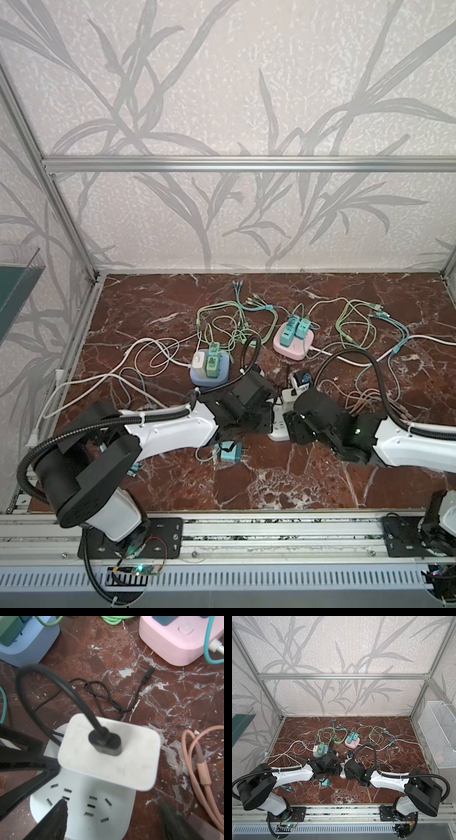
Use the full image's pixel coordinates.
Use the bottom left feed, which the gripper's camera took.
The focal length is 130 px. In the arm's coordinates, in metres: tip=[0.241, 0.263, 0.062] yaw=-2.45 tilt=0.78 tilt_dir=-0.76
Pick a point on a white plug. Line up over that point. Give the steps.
White plug: pixel (108, 757)
Where the gripper would land: (112, 799)
Gap right in the image: about 0.004 m
Gap up in the image: about 0.028 m
Image right, in the arm's axes = (cos(yaw), sin(yaw)) = (cos(-2.45), sin(-2.45)) = (-0.770, -0.638)
Image up, in the arm's axes = (-sin(yaw), cos(yaw)) = (0.638, -0.770)
Move = gap right * image right + gap up * image up = 0.004 * (-0.770, -0.638) + 0.028 * (0.638, -0.770) = (0.015, -0.024) m
Target = tip + move = (0.241, 0.263) + (0.015, -0.024) = (0.256, 0.239) m
Length of the move = sqrt(0.015^2 + (-0.024)^2) = 0.028 m
Lined up already (within 0.02 m)? 0.028 >= 0.02, so no
